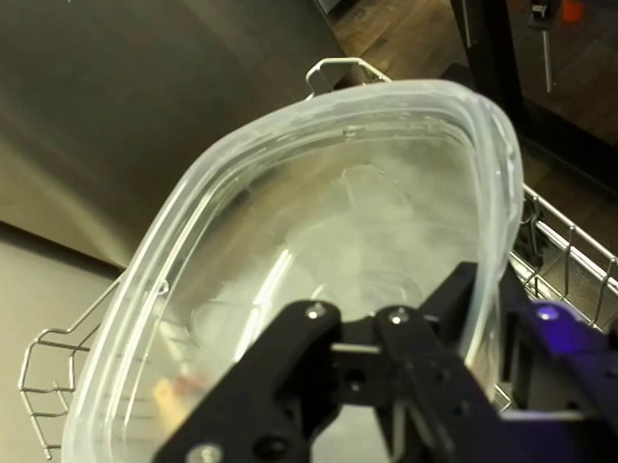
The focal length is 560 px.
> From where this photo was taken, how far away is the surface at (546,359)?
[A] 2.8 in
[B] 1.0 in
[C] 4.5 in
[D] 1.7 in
C
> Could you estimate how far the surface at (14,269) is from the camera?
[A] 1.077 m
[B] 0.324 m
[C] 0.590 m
A
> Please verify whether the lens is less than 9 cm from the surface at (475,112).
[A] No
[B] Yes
A
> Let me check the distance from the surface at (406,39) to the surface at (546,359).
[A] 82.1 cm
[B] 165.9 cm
B
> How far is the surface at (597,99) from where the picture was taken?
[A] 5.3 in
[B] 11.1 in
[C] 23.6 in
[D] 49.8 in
D
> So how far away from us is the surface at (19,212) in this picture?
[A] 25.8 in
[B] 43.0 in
B
